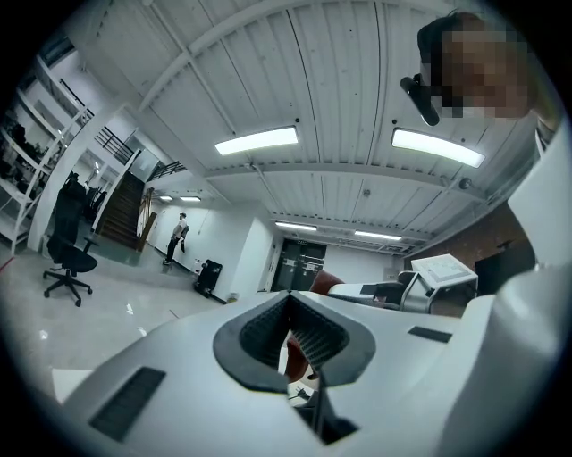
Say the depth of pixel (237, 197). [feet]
12.6
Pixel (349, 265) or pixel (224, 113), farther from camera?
pixel (349, 265)
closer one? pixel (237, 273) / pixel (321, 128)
pixel (321, 128)
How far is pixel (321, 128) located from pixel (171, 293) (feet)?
13.1
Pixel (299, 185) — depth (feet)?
9.0
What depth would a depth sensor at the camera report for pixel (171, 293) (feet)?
7.0
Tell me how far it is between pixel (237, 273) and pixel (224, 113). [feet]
10.7
